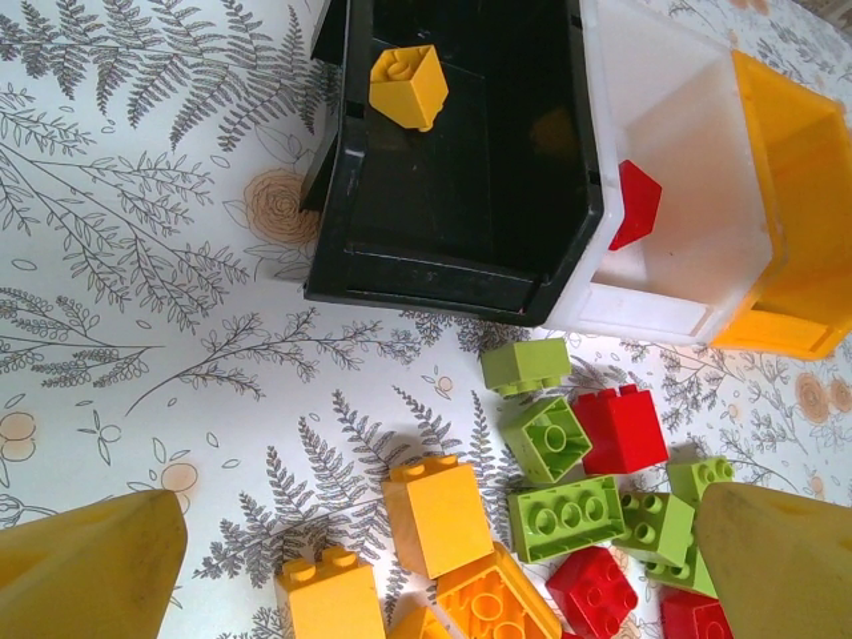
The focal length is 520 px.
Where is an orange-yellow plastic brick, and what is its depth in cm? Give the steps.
Pixel: (435, 513)
Edge pixels: (422, 462), (451, 570)
Size in the image = √((451 − 422)² + (570 − 462)²) = 112 px
Actual size ≈ 4.4 cm
Depth = focal length × actual size ÷ size in the image = 520 × 4.4 ÷ 112 = 20.4 cm
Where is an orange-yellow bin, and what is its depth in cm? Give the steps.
Pixel: (815, 273)
Edge pixels: (780, 352), (800, 87)
Size in the image = √((800 − 780)² + (352 − 87)²) = 266 px
Actual size ≈ 18.0 cm
Depth = focal length × actual size ÷ size in the image = 520 × 18.0 ÷ 266 = 35.2 cm
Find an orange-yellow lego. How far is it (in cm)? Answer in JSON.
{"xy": [409, 89], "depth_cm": 26.3}
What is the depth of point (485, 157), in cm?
30.9
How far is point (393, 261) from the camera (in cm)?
21.9
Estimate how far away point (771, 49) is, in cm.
51.7
